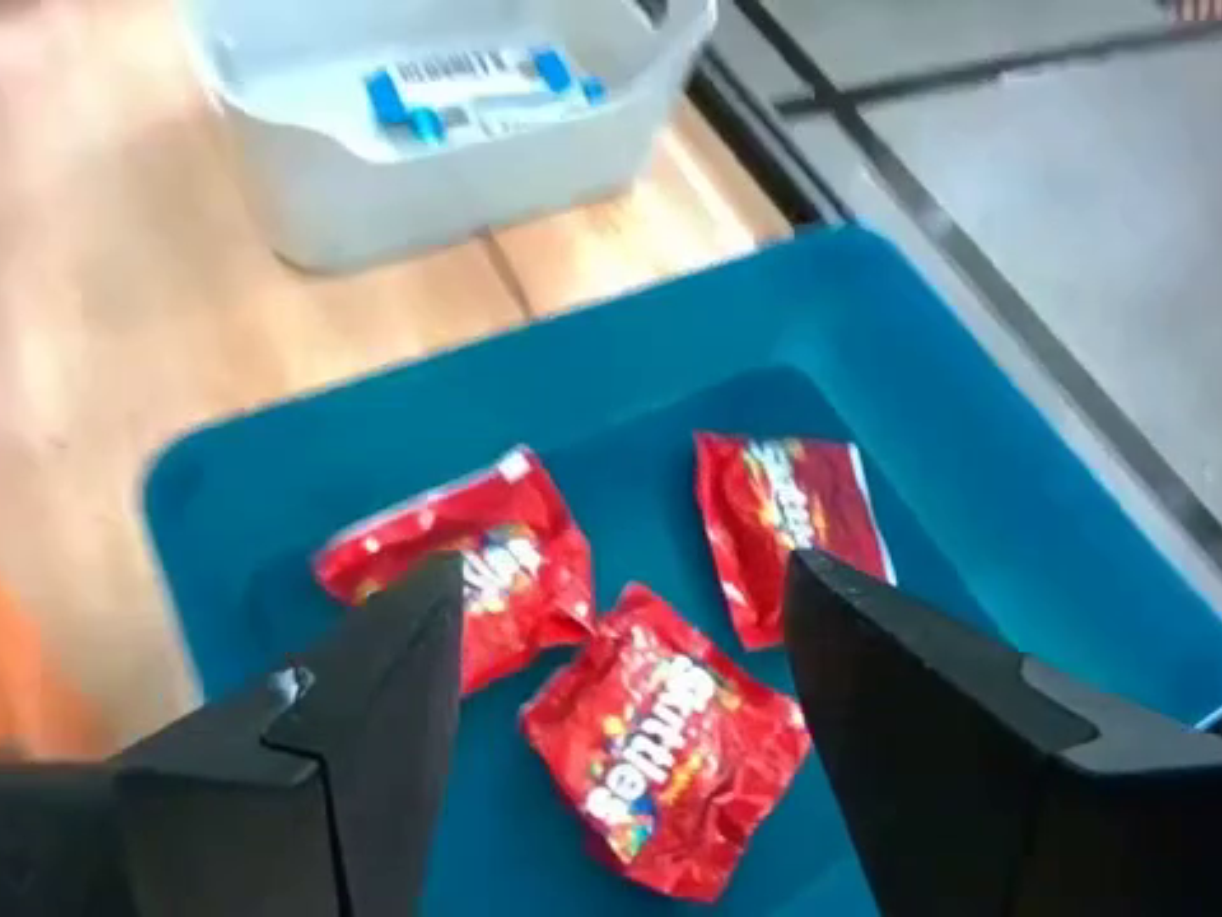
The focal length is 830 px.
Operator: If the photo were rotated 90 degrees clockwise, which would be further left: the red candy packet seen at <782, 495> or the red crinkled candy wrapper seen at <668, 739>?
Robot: The red crinkled candy wrapper.
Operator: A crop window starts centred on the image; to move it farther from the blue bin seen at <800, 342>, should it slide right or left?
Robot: Left.
